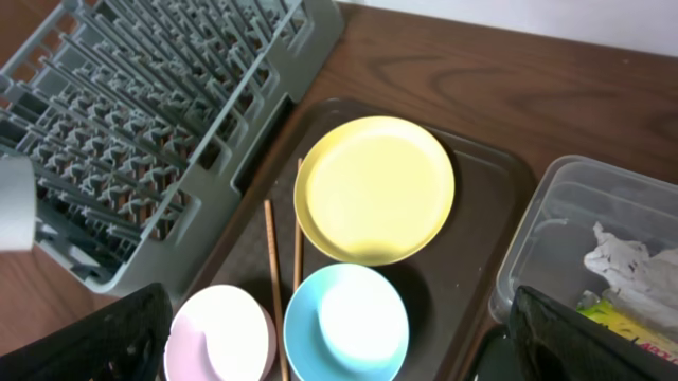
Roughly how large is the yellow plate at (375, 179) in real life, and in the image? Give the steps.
Real span ≈ 18.7 cm
Edges: (317, 247), (430, 134)
Span in pixels = √((430 - 317)² + (247 - 134)²) = 160 px
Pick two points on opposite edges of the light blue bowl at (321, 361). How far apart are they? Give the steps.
Real span ≈ 11.8 cm
Edges: (284, 322), (406, 322)
Span in pixels = 406 - 284 = 122 px
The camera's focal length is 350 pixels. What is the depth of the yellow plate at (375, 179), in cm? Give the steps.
Distance = focal length · real span / span in pixels = 350 · 18.7 / 160 = 40.9 cm
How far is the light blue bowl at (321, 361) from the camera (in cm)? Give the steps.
Distance = focal length · real span / span in pixels = 350 · 11.8 / 122 = 33.9 cm
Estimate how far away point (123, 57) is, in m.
0.55
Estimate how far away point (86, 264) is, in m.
0.40
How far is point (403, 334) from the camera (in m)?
0.32
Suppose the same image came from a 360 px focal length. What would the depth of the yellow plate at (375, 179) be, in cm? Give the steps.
Distance = focal length · real span / span in pixels = 360 · 18.7 / 160 = 42.1 cm
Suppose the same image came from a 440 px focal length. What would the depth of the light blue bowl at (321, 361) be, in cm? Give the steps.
Distance = focal length · real span / span in pixels = 440 · 11.8 / 122 = 42.6 cm
